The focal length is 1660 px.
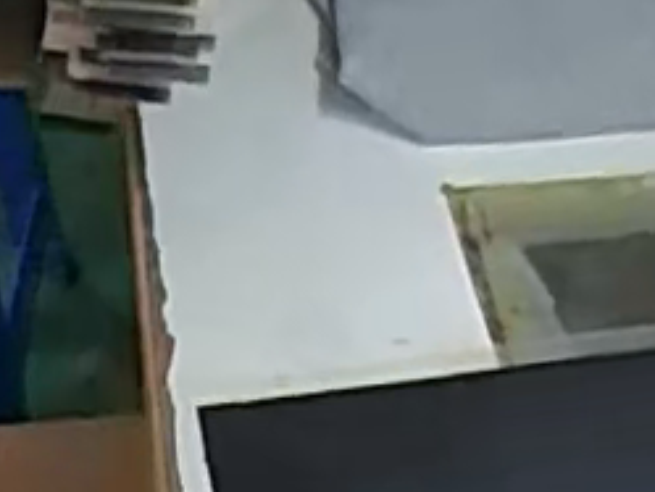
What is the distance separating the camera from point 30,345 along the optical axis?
1676mm

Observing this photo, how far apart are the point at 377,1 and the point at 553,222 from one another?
0.103 meters

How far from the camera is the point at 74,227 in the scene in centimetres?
157.6

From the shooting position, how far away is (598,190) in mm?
465

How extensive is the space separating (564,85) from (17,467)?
80.5 cm

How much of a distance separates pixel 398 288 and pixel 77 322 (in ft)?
3.937

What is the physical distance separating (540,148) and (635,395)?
0.319ft

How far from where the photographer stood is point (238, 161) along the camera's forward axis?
1.572 feet

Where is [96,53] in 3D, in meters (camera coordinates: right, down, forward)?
(-0.061, -0.050, 0.433)

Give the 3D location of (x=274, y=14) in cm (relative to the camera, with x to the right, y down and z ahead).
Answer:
(-1.6, -7.1, 50.7)

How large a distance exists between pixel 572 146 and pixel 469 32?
0.049 meters

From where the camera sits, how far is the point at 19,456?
1216 millimetres

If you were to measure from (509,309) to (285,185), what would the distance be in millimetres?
86

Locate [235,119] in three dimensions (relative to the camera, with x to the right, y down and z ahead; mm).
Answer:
(-26, -36, 470)

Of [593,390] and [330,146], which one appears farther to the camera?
[330,146]

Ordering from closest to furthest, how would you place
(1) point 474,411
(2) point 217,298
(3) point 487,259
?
1. (1) point 474,411
2. (3) point 487,259
3. (2) point 217,298

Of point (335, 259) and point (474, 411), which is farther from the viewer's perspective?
point (335, 259)

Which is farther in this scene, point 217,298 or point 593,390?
point 217,298

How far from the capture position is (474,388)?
405 millimetres

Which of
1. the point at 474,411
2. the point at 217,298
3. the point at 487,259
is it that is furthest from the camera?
the point at 217,298

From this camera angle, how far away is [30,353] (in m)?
1.682

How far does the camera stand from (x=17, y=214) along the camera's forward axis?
1.581 metres

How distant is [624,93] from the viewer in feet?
1.608
